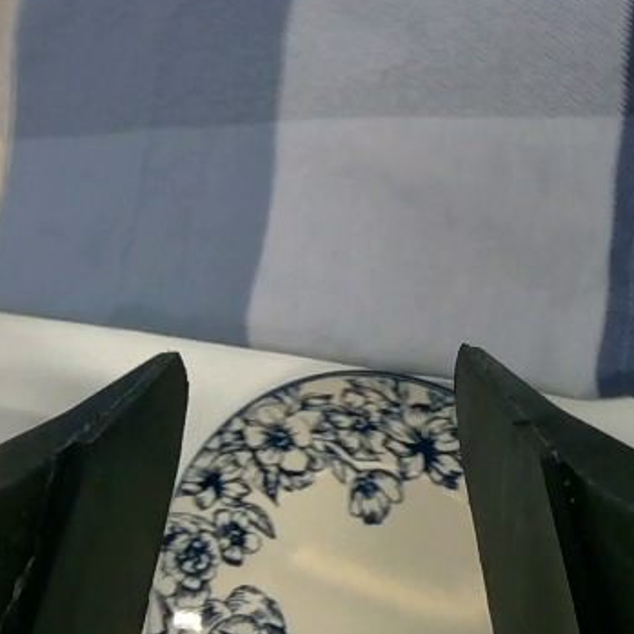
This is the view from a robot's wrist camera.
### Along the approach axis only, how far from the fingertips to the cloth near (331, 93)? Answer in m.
0.189

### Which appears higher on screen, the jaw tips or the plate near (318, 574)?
the jaw tips

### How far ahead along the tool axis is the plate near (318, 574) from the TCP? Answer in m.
0.013

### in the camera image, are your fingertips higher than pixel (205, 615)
yes

